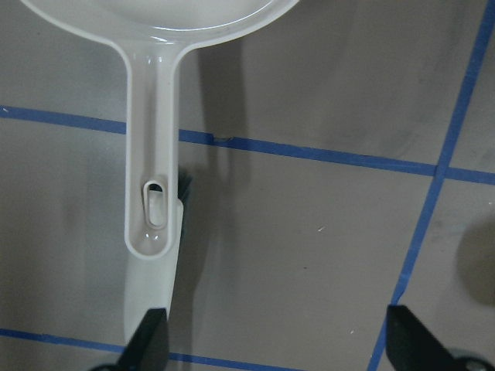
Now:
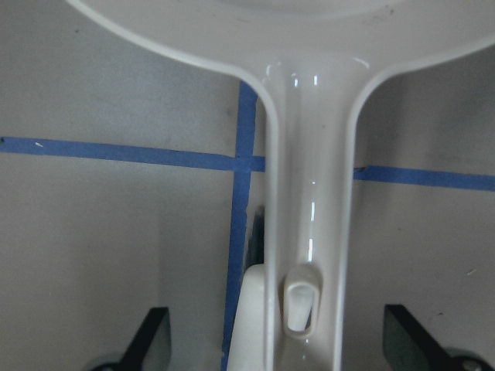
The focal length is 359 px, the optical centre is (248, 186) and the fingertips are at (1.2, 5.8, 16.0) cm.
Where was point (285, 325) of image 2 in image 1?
[147, 218]
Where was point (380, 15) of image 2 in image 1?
[220, 31]
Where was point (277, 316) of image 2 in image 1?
[140, 211]
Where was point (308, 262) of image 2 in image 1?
[162, 174]
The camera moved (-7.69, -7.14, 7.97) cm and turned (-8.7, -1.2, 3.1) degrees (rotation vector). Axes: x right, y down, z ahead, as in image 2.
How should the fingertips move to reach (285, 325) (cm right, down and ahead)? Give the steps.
Match in image 1: (147, 218)
Lens distortion: small
With the camera's turn undone = (147, 218) rotated by (8.7, 1.2, -3.1) degrees = (156, 169)
Parallax in y = 169 - 325 = -156 px
Pixels from centre = 169 - 186 = -17 px
Depth = (focal length * move down - pixels from centre * move ahead) / parallax = (359 * (-7.14) - (-17) * 7.97) / (-156) = (-2563.26 - (-135.49)) / (-156) = -2427.77 / (-156) = 15.6 cm
Right of the camera = (x - centre x) * depth / focal length = (285 - 248) * 15.6 / 359 = 1.6 cm
Down from the camera = (y - centre y) * depth / focal length = (325 - 186) * 15.6 / 359 = 6.0 cm
Offset = (right, down, depth) - fingertips = (1.6, 6.0, 15.6) - (1.2, 5.8, 16.0) = (0.4, 0.2, -0.4) cm
Is that point where the fingertips would close? yes
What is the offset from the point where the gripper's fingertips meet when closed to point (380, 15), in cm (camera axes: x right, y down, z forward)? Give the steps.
Match in image 1: (220, 31)
Lens distortion: small
With the camera's turn undone = (220, 31) rotated by (8.7, 1.2, -3.1) degrees = (215, -37)
Parallax in x = 215 - 380 = -165 px
Pixels from centre = 215 - 248 = -33 px
Depth = (focal length * move right - pixels from centre * move ahead) / parallax = (359 * (-7.69) - (-33) * 7.97) / (-165) = (-2760.71 - (-263.01)) / (-165) = -2497.7 / (-165) = 15.1 cm
Right of the camera = (x - centre x) * depth / focal length = (380 - 248) * 15.1 / 359 = 5.6 cm
Down from the camera = (y - centre y) * depth / focal length = (15 - 186) * 15.1 / 359 = -7.2 cm
Offset = (right, down, depth) - fingertips = (5.6, -7.2, 15.1) - (1.2, 5.8, 16.0) = (4.4, -13.0, -0.9) cm
Is that point where the fingertips would close? no
